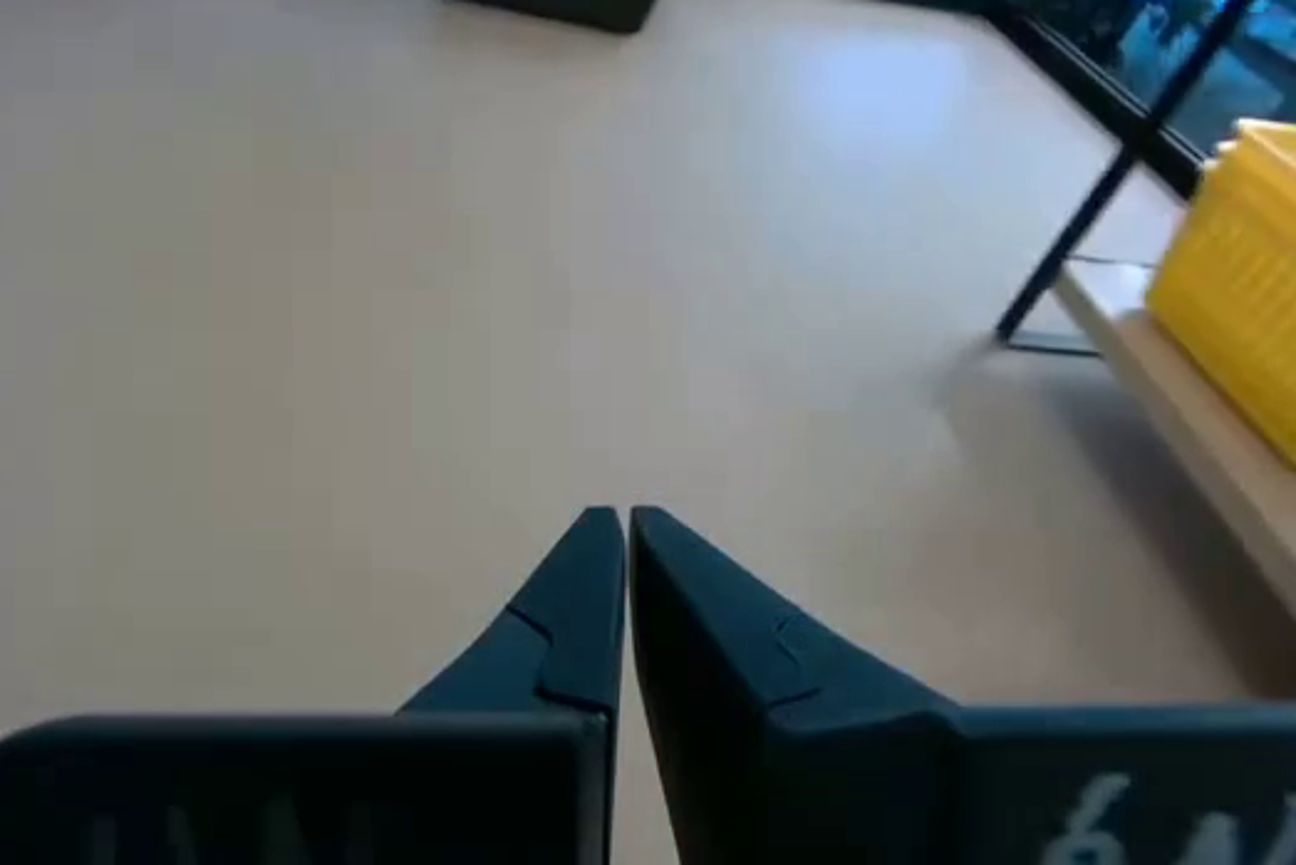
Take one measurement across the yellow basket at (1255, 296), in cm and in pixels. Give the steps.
True span ~ 10.6 cm
Edge pixels: (1255, 122), (1255, 425)
Span in pixels = 425 - 122 = 303 px
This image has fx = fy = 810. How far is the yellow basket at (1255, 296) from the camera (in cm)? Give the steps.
Depth = focal length * true span / span in pixels = 810 * 10.6 / 303 = 28.3 cm
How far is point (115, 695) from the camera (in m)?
0.197
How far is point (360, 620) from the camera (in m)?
0.223
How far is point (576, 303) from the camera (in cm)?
32.7
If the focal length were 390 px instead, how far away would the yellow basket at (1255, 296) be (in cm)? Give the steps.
Depth = focal length * true span / span in pixels = 390 * 10.6 / 303 = 13.6 cm
